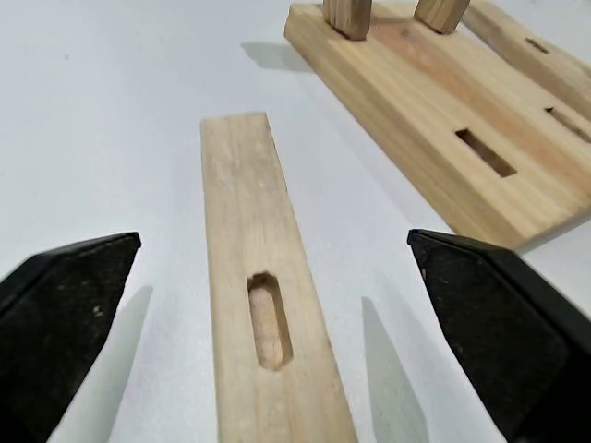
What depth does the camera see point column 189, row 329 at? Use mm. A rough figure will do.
around 109mm

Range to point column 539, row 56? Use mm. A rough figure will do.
around 255mm

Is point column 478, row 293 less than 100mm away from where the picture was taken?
yes

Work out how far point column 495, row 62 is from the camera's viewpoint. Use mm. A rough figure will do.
around 230mm

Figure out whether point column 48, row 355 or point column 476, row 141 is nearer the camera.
point column 48, row 355

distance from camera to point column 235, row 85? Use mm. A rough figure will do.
around 195mm

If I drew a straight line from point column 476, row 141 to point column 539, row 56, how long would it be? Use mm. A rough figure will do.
around 188mm

